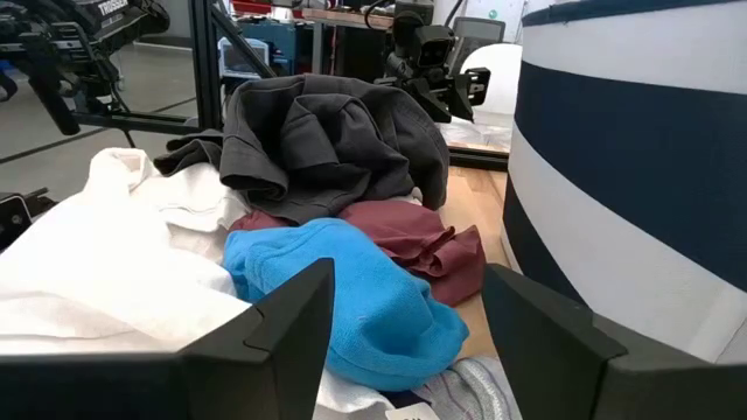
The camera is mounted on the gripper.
Is the dark grey garment at x=330, y=144 further left than the gripper is? (yes/no) -> yes
Align with the white garment at x=107, y=292: left or right? Tell me briefly. -> Hmm, left.
If the hand keeps moving straight where it points, how far until the fingertips are level with the dark grey garment at x=330, y=144 (m)? Tell me briefly. -> The dark grey garment at x=330, y=144: 0.339 m.
Is the white garment at x=107, y=292 higher or lower than the gripper's aim point in the wrist camera, and by what distance (m)? Tell me briefly. -> A correction of 0.080 m down.
